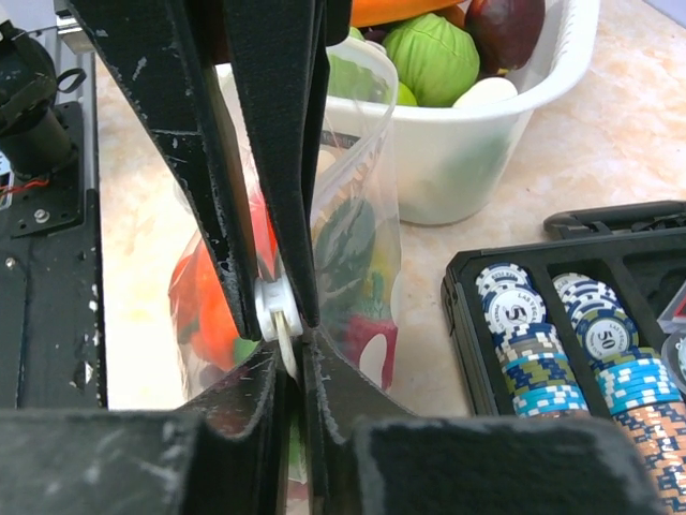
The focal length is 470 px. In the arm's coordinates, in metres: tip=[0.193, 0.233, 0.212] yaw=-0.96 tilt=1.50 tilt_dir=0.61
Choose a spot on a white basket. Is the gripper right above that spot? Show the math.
White basket: at (456, 144)
Spot straight below the gripper: (297, 324)
Gap right in the image ≈ 0.098 m
Gap up in the image ≈ 0.173 m
Image right, in the arm's axes = (cos(yaw), sin(yaw)) = (cos(-0.96), sin(-0.96)) = (0.574, -0.819)
Image up, in the arm's axes = (-sin(yaw), cos(yaw)) = (0.819, 0.574)
Move = gap right × image right + gap up × image up = 0.098 × (0.574, -0.819) + 0.173 × (0.819, 0.574) = (0.198, 0.019) m
Target = tip + move = (0.193, 0.233) + (0.198, 0.019) = (0.391, 0.252) m
Distance to move = √(0.198² + 0.019²) = 0.199 m
Lined up (within 0.02 m)? 0.199 ≥ 0.02, so no
